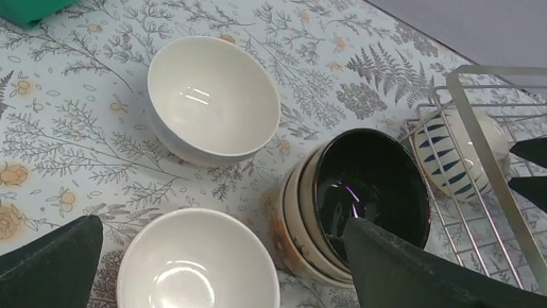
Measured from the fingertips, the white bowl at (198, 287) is 0.194 m away.
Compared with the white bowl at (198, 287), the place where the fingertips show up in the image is higher.
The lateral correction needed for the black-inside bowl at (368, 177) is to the right.
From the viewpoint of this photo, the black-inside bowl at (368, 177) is 0.347 m away.
